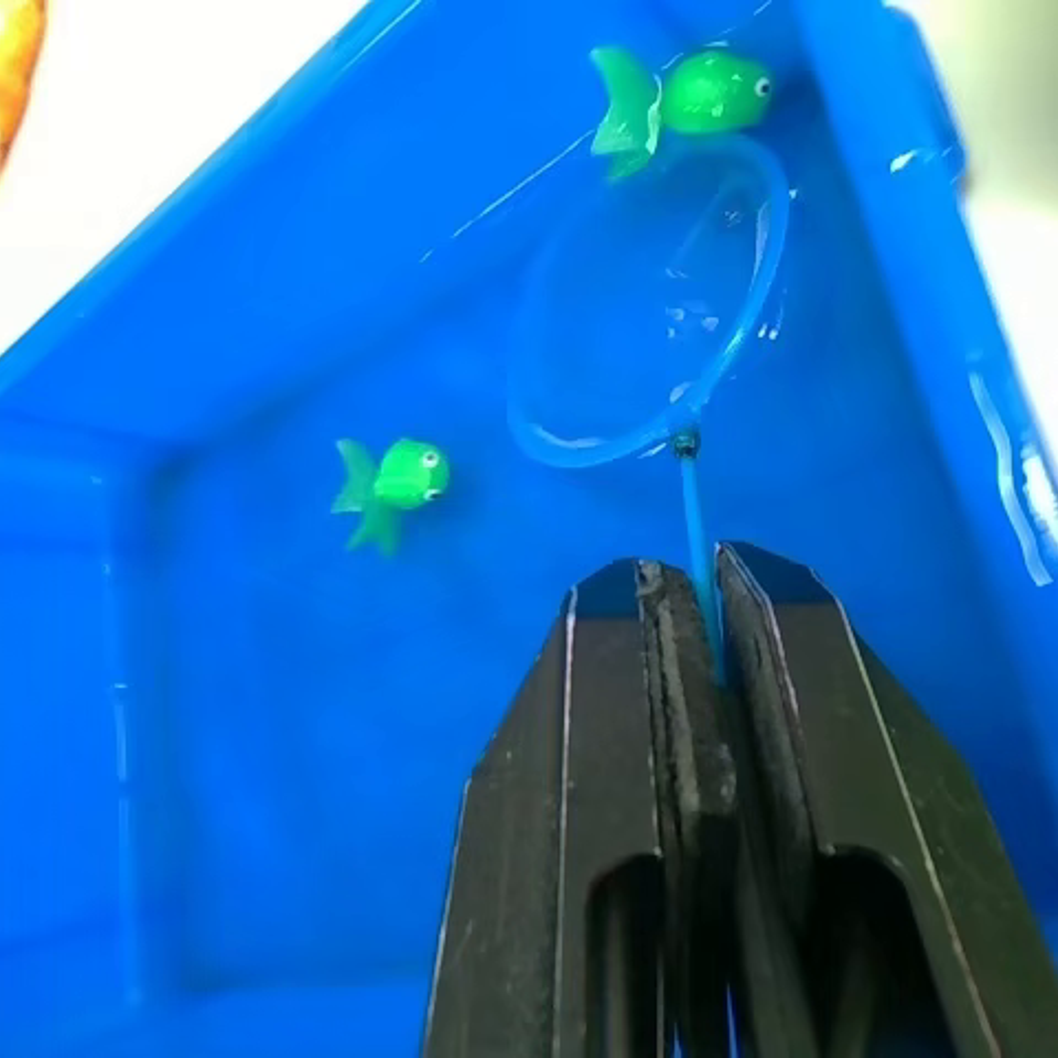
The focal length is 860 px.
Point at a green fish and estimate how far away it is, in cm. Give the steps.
Pixel: (719, 89)
Edge pixels: (607, 113), (763, 113)
Apparent size = 763 - 607 = 156 px
Actual size: about 2.8 cm
Depth = focal length * actual size / apparent size = 860 * 2.8 / 156 = 15.4 cm
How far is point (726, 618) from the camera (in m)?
0.083
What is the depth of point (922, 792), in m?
0.060
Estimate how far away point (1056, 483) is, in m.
0.089
